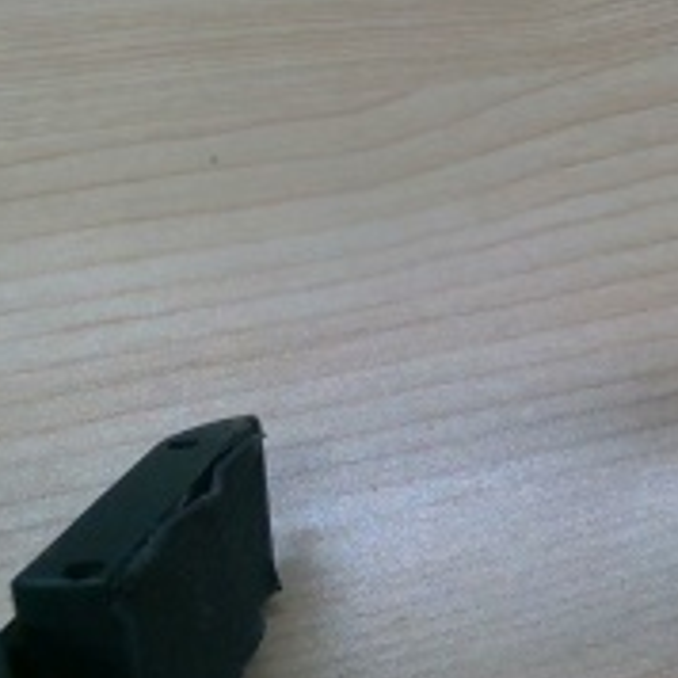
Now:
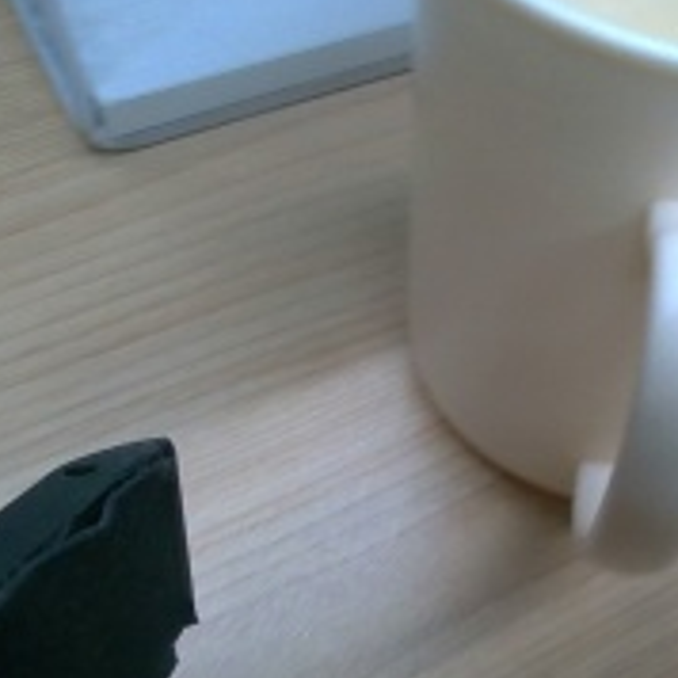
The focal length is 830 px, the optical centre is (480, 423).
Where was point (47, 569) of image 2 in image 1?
on the gripper
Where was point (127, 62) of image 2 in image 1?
out of view
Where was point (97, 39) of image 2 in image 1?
out of view
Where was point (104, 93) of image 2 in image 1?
out of view
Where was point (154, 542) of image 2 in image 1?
on the gripper
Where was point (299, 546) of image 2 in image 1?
out of view
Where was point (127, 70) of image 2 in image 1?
out of view
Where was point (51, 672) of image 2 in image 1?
on the gripper
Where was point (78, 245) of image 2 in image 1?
out of view
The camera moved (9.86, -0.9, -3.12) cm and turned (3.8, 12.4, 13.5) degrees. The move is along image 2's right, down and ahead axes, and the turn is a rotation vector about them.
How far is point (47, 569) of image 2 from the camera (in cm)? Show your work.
In image 1: it moves with the camera, so can't triangulate
Depth by eye ≈ 6.7 cm
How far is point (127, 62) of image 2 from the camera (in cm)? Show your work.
In image 1: out of view, so can't triangulate
Depth by eye ≈ 20.0 cm
